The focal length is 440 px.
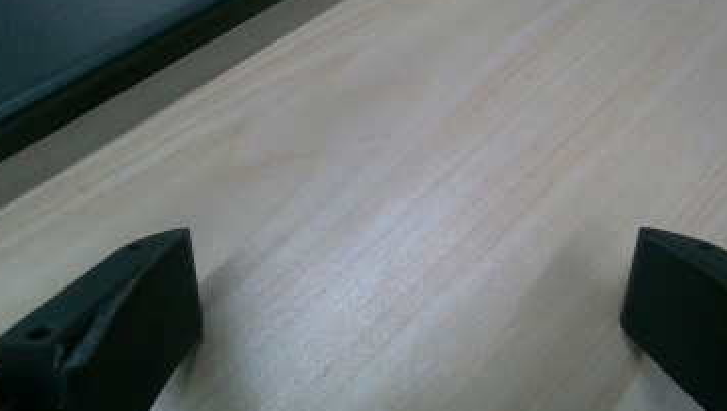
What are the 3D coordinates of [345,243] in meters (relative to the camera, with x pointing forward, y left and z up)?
(0.123, 0.005, -0.011)

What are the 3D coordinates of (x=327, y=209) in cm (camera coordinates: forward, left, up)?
(12.8, 1.1, -0.1)

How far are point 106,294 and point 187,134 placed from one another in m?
0.089

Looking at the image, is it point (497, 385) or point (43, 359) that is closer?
point (43, 359)

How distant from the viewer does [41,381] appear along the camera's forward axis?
55 mm

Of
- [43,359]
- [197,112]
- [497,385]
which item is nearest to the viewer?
[43,359]

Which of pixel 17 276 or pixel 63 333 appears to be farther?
pixel 17 276

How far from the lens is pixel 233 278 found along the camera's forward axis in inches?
4.69

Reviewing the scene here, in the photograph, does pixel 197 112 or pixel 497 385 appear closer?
pixel 497 385

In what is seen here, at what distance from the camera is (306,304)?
0.115 metres

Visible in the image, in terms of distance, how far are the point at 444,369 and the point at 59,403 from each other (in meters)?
0.078

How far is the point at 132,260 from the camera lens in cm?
7.7

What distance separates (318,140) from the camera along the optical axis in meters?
0.142

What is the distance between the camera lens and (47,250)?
0.126 m

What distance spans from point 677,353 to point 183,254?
0.094 m

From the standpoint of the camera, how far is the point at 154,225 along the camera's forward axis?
12.2cm

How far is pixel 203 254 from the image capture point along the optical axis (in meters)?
0.125

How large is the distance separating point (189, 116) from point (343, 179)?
58 millimetres

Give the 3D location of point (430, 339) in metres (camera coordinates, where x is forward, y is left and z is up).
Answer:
(0.109, -0.017, -0.033)

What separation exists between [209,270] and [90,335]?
6.1 cm

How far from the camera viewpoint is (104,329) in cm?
6.3

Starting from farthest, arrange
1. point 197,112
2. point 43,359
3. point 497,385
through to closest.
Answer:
point 197,112, point 497,385, point 43,359
